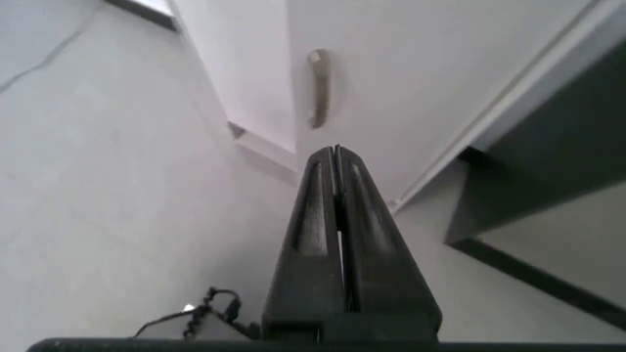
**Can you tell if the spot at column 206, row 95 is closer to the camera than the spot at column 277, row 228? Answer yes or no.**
No.

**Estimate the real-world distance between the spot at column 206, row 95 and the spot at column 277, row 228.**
50.9cm.

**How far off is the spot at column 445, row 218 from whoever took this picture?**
98.2cm.

